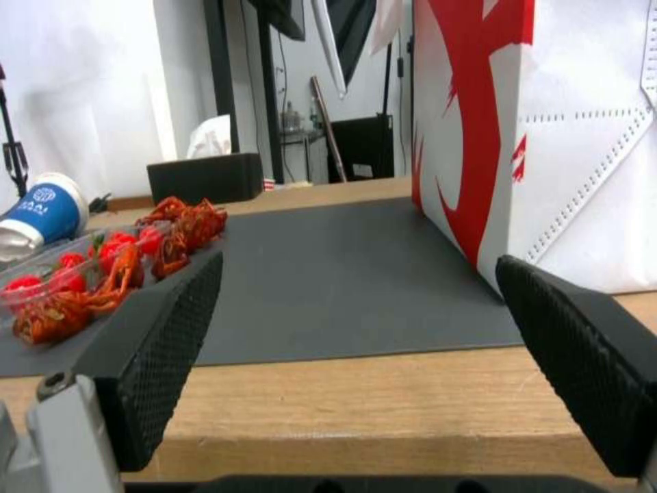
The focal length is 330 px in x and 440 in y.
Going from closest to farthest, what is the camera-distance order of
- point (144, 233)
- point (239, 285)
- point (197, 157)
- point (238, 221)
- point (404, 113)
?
point (239, 285), point (144, 233), point (238, 221), point (197, 157), point (404, 113)

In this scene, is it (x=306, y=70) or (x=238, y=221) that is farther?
(x=306, y=70)

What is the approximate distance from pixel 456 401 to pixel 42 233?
0.62 m

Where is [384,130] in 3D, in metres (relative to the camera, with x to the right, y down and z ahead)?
(0.441, -0.673, 2.590)

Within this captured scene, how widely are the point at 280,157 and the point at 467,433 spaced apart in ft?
4.64

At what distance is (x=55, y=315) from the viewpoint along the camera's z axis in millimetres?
263

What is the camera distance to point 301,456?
0.558 ft

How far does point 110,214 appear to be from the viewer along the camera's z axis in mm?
793

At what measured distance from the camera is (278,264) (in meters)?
0.38

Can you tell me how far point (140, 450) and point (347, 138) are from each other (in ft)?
9.29

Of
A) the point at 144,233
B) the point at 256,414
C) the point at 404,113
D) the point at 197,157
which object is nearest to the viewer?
the point at 256,414

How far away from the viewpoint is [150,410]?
0.08 meters

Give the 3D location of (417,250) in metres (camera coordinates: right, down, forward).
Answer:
(0.097, 0.005, 0.359)

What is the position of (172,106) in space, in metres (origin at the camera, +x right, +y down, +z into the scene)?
(-0.395, -0.263, 0.833)

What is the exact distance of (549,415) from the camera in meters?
0.16

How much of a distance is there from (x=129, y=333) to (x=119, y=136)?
888 millimetres

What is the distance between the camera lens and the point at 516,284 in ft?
0.37

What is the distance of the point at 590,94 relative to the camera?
214 mm

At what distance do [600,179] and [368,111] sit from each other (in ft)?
8.64

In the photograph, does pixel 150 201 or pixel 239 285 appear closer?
pixel 239 285

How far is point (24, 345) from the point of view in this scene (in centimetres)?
27.6

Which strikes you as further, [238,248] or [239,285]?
[238,248]

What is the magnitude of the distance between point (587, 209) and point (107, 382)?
280 millimetres
